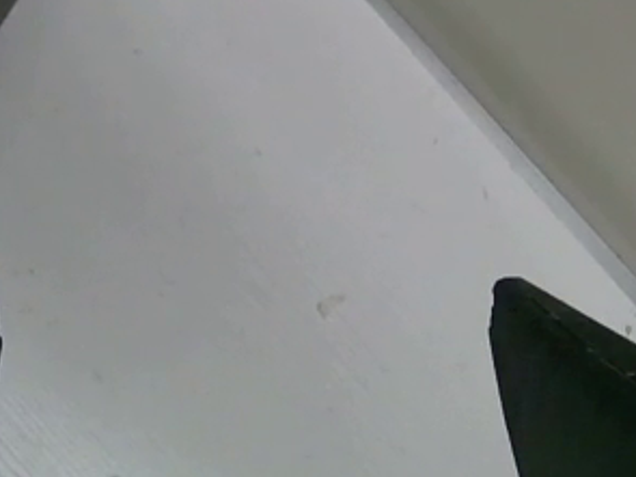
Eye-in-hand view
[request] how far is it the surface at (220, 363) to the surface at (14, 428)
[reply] 102 mm
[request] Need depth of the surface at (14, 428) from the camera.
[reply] 365 mm
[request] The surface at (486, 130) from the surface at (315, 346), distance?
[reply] 206 mm
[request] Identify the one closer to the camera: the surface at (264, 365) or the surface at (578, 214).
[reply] The surface at (264, 365)
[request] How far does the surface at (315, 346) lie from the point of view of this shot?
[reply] 449 mm
